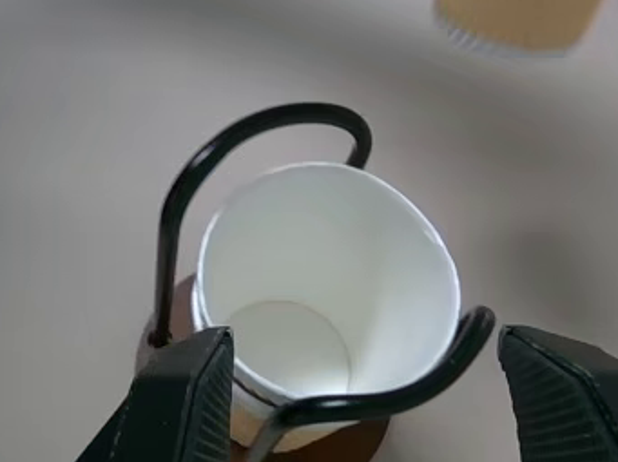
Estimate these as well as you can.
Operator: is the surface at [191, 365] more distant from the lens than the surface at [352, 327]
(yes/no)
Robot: No.
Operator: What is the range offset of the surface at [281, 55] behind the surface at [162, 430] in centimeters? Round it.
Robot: 30
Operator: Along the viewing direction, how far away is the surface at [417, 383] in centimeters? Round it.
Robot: 17
